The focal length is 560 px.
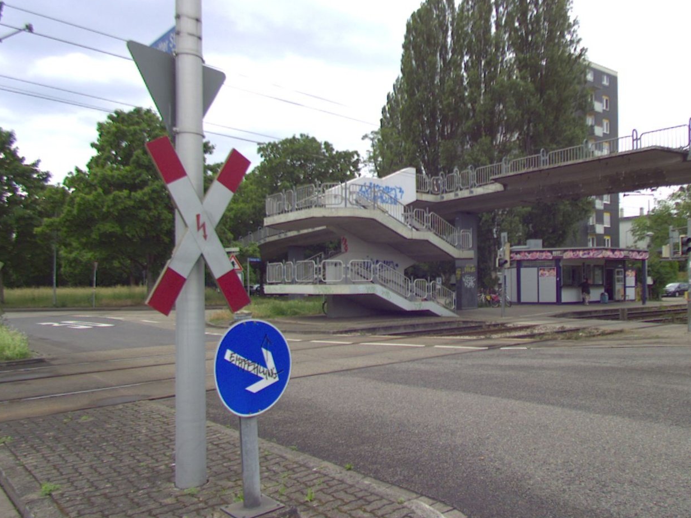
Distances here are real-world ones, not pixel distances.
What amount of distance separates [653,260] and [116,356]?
119ft

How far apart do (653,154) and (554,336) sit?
9563 millimetres

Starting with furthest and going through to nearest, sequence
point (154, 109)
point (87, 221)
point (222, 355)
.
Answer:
1. point (87, 221)
2. point (222, 355)
3. point (154, 109)

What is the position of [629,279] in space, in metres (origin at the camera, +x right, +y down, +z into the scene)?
(18.50, 1.27, 34.84)

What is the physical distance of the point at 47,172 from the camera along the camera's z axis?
1658 inches

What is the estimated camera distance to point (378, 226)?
76.0 feet

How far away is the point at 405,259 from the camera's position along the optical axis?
26320 mm

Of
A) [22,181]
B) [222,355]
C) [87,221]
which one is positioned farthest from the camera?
[22,181]

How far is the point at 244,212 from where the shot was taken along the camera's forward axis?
199 ft

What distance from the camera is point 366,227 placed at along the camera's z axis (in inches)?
938

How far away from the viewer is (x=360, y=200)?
24964mm

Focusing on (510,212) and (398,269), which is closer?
(398,269)

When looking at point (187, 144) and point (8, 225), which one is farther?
point (8, 225)

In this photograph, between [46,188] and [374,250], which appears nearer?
[374,250]

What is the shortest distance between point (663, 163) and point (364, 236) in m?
12.3

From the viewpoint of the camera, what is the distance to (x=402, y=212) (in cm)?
2636

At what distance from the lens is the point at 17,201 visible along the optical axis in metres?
40.6

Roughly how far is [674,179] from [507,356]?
16.1 metres

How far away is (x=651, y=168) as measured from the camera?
20.5 meters

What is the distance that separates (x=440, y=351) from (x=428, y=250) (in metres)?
14.2

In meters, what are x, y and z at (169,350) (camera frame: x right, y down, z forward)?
(-3.59, 1.83, 11.90)

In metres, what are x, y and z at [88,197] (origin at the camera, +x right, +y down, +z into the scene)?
(-15.49, -3.60, 36.08)

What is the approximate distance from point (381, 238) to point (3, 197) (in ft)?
95.8
